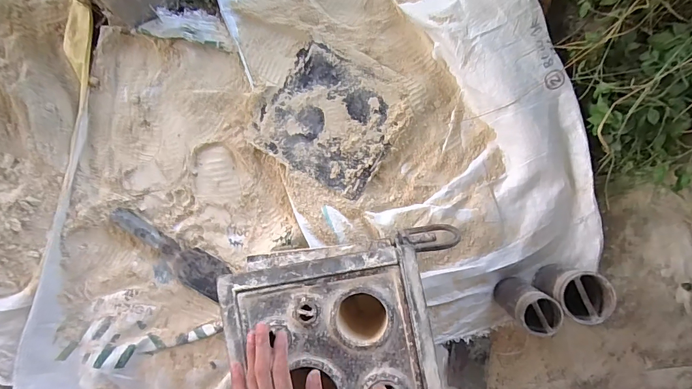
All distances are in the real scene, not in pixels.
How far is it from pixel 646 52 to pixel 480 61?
0.792ft

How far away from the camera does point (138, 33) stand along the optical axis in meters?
0.718

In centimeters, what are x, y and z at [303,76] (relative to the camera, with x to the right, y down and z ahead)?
(-7.7, -21.5, 68.2)

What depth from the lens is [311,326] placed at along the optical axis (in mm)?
451

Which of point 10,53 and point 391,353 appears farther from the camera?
point 10,53

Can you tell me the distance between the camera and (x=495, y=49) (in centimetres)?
59.7

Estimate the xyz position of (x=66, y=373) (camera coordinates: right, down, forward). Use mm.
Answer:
(-494, 315, 662)

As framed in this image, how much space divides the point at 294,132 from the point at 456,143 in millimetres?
287

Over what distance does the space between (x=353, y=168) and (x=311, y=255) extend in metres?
0.185

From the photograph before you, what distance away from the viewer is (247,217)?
68.7 cm

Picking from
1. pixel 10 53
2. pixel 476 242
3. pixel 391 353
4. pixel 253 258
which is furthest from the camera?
pixel 10 53

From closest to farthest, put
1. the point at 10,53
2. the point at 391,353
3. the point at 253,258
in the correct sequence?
the point at 391,353, the point at 253,258, the point at 10,53

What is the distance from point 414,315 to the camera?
438mm

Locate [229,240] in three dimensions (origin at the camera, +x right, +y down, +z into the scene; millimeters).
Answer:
(-211, 83, 680)

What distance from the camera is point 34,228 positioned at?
2.264 ft

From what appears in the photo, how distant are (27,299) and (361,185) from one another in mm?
632

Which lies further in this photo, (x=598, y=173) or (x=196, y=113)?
(x=196, y=113)

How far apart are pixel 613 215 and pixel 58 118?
39.61 inches

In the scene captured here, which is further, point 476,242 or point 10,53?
point 10,53

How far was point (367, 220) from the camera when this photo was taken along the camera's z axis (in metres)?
0.648

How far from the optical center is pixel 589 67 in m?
0.600

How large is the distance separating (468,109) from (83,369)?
0.816m

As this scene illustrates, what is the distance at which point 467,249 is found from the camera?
639 mm
